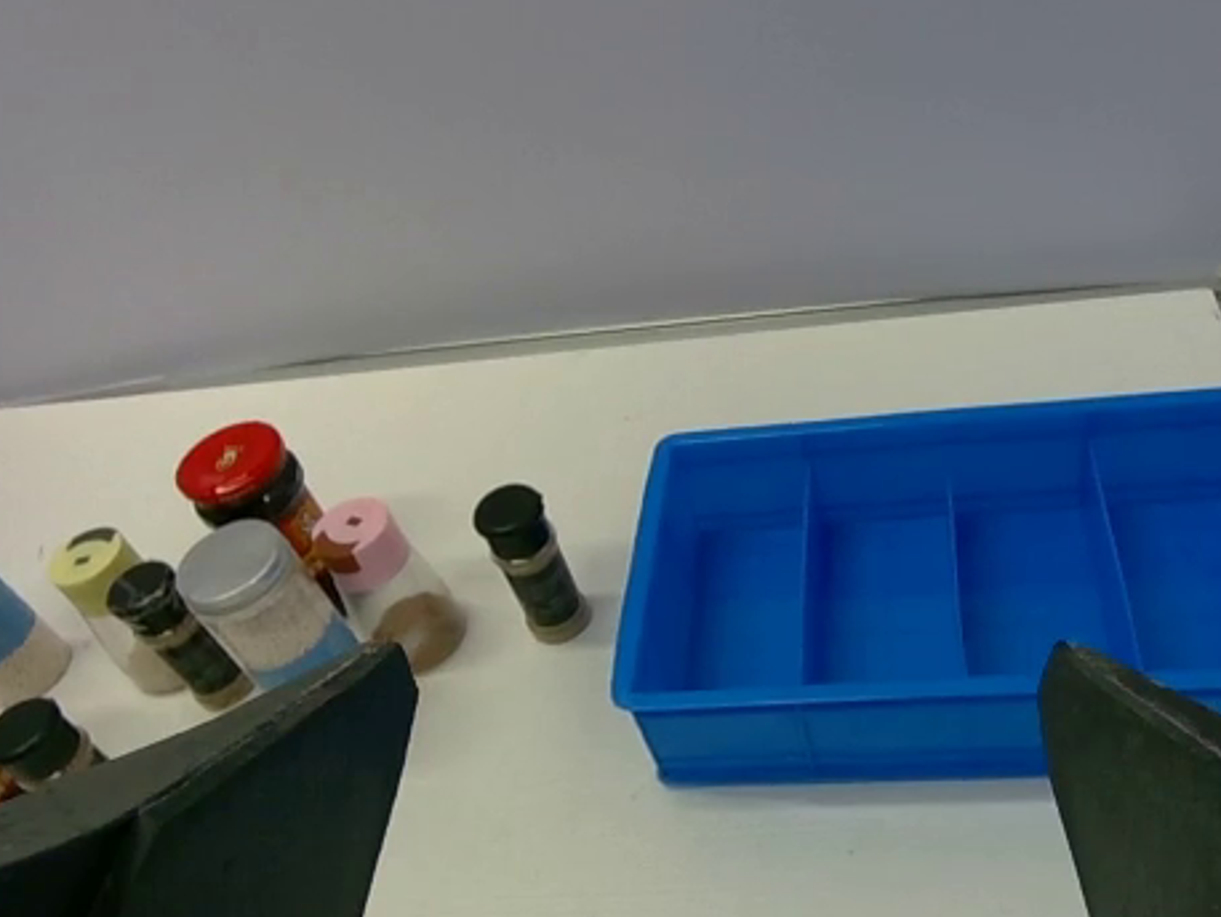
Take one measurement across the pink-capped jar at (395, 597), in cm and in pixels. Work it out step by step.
True span: about 11.6 cm
Edge pixels: (329, 509), (441, 659)
Apparent span = sqrt((441 - 329)^2 + (659 - 509)^2) = 187 px
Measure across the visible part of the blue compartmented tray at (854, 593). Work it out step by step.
True span: about 20.5 cm
Edge pixels: (969, 409), (997, 773)
Apparent span = sqrt((997 - 969)^2 + (773 - 409)^2) = 365 px
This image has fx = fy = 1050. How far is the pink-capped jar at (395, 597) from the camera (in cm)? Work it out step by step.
Depth = focal length * true span / apparent span = 1050 * 11.6 / 187 = 65.1 cm
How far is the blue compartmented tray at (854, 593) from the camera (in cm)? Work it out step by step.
Depth = focal length * true span / apparent span = 1050 * 20.5 / 365 = 59.0 cm
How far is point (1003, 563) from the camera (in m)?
0.626
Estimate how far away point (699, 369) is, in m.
0.815
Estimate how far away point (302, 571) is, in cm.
56.1
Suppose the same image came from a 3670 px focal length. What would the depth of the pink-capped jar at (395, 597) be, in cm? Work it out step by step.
Depth = focal length * true span / apparent span = 3670 * 11.6 / 187 = 227.7 cm
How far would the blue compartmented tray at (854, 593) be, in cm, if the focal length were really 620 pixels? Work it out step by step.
Depth = focal length * true span / apparent span = 620 * 20.5 / 365 = 34.8 cm
